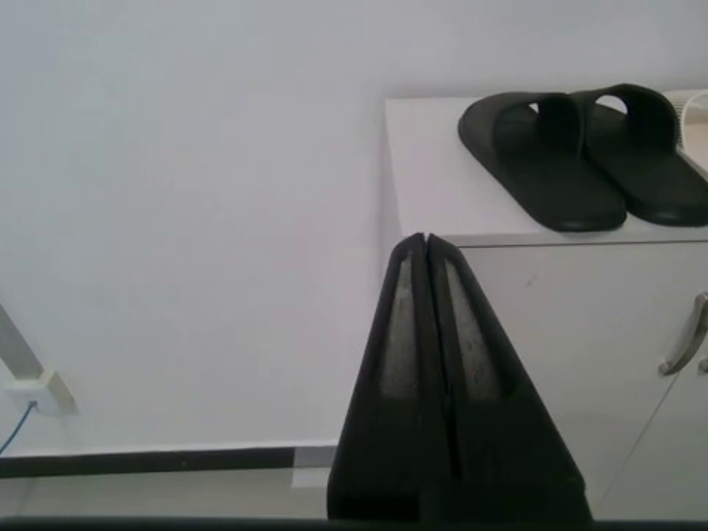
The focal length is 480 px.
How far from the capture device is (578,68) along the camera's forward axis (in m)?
0.51

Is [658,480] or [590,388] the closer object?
[590,388]

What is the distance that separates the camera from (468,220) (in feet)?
1.01

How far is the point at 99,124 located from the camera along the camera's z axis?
1.747 ft

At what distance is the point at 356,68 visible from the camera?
503 mm

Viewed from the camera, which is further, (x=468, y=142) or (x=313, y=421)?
(x=313, y=421)

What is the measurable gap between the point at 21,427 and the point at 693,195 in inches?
38.95

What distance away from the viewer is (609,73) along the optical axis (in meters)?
0.51

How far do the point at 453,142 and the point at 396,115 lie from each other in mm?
83

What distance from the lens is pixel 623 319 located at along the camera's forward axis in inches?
13.74

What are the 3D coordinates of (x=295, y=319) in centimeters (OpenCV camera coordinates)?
(-8.3, 7.7, 69.6)

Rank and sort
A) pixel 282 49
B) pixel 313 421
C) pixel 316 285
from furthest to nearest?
pixel 313 421 → pixel 316 285 → pixel 282 49

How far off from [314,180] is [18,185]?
0.34 metres

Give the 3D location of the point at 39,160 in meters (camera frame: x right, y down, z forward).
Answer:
(-0.348, -0.116, 0.555)

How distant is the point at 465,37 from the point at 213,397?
641mm

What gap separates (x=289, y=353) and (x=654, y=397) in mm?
489

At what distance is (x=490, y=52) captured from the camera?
0.50 m

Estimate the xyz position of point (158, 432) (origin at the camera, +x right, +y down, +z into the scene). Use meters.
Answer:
(-0.336, 0.289, 0.848)

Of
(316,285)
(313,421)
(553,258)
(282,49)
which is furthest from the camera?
(313,421)

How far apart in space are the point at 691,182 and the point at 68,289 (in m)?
0.70

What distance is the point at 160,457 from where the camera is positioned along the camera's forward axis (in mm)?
876

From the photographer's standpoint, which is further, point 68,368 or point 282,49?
point 68,368

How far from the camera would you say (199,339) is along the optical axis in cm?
71.9
